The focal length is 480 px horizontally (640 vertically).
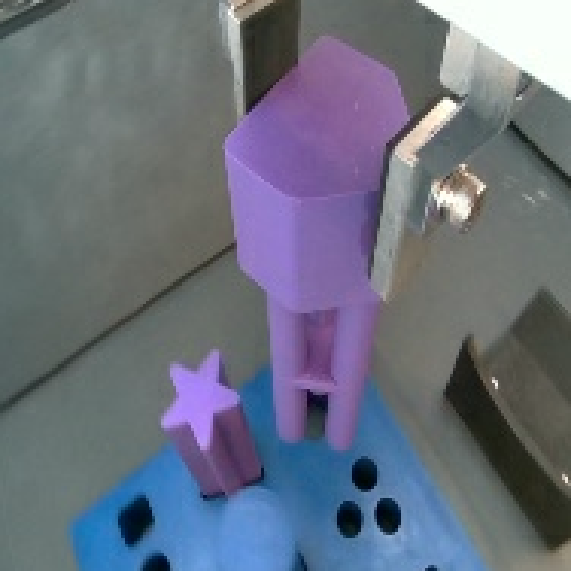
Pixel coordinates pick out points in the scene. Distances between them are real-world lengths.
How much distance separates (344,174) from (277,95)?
31 mm

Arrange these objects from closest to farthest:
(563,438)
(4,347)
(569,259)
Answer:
(563,438), (4,347), (569,259)

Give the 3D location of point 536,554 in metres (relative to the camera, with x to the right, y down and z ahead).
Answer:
(0.189, 0.152, 0.349)

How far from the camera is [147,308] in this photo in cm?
47.0

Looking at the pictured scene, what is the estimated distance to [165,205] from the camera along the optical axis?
45.9cm

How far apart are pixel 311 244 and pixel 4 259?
37.5cm

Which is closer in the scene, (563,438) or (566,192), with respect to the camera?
(563,438)

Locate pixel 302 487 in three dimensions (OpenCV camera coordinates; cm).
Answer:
(1.2, 10.8, 33.5)

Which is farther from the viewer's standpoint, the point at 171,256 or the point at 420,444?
the point at 171,256

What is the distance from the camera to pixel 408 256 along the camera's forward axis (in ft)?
0.453

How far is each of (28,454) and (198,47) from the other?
0.316 metres

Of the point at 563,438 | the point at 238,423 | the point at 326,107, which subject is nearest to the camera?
the point at 326,107

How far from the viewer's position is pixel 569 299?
1.431 feet

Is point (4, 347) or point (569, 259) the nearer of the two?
point (4, 347)

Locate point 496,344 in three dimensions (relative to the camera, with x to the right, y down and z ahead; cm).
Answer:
(18.7, 3.9, 41.5)

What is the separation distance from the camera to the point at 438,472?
38.1 centimetres

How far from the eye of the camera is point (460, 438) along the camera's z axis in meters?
0.391

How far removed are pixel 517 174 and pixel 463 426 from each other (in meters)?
0.232

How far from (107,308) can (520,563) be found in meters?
0.387

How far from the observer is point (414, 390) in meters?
0.411

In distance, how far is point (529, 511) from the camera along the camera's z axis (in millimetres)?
353

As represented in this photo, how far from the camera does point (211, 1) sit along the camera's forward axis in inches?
17.67

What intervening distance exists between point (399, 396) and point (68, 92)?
351 millimetres
